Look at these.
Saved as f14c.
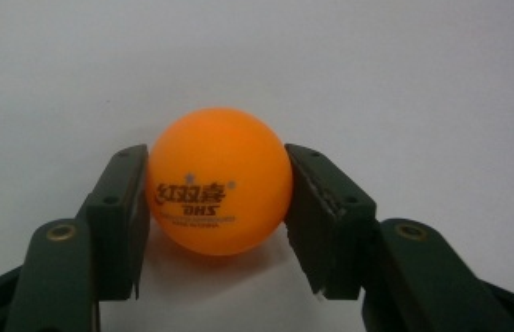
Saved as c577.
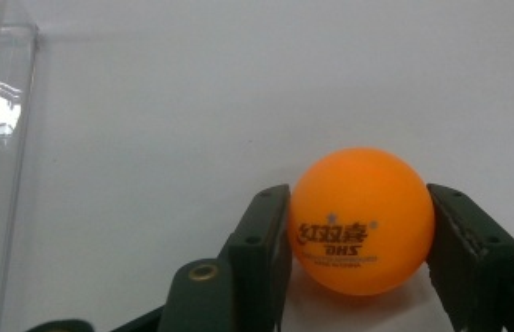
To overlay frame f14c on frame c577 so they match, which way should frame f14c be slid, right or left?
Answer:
right
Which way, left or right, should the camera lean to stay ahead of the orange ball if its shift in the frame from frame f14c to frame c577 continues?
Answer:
right
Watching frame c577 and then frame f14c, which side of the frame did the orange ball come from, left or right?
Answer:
right
